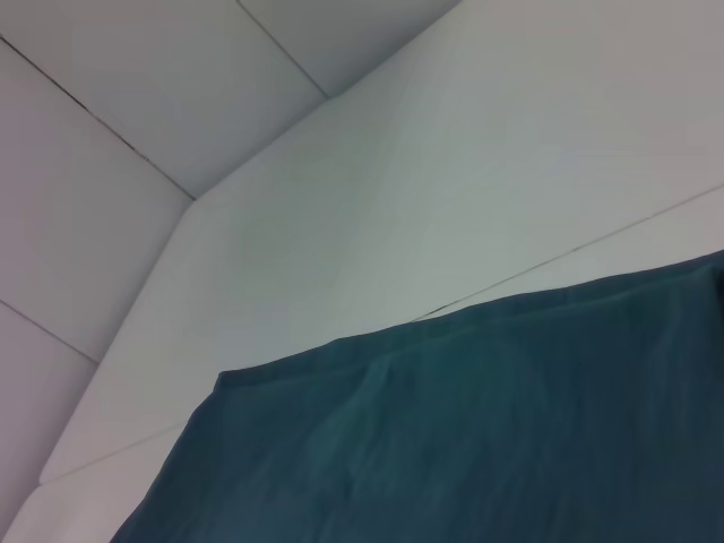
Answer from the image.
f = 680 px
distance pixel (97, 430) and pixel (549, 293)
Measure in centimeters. ~67.1 cm.
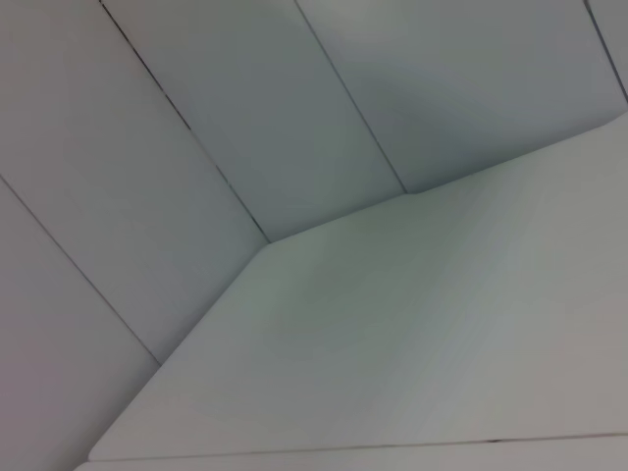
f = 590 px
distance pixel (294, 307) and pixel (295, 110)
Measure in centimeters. ~38.5 cm.
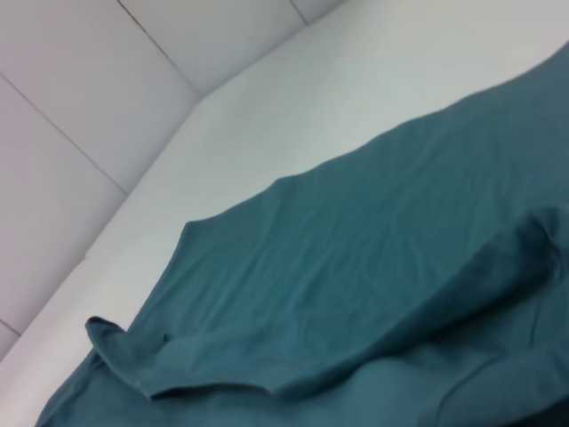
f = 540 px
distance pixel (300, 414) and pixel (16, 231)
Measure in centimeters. ~88.1 cm.
